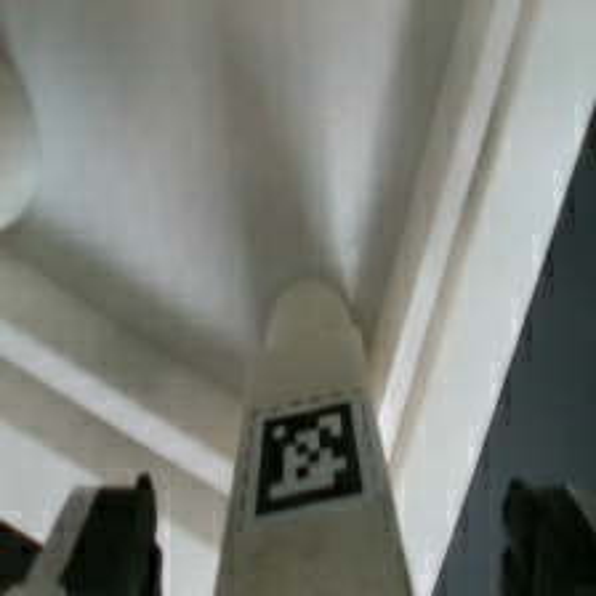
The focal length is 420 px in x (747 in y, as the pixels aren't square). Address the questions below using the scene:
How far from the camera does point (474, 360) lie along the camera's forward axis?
123 millimetres

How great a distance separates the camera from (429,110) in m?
0.136

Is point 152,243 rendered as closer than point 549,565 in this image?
No

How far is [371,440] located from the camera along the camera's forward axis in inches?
3.34

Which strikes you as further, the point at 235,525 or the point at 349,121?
the point at 349,121

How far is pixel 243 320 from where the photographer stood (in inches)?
5.85

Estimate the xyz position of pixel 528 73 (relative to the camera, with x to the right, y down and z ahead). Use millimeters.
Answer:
(59, -32, 110)

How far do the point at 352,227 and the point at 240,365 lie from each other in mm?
49

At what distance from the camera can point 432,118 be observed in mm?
136

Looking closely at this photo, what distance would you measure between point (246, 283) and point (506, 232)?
82 millimetres

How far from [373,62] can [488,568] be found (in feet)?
0.398

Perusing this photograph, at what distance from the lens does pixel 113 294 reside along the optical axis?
14.7 centimetres

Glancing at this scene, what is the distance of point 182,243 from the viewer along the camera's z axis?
0.144m

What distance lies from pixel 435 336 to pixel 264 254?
58 millimetres

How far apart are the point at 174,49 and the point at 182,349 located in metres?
0.058

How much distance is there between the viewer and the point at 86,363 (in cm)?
13.0

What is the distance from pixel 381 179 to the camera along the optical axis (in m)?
0.140

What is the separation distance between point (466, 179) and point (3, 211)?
13.4cm

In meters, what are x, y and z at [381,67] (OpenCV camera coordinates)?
(0.025, -0.040, 0.134)

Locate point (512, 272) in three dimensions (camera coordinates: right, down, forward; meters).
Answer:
(0.059, -0.003, 0.119)

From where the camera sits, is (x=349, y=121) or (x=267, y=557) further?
(x=349, y=121)
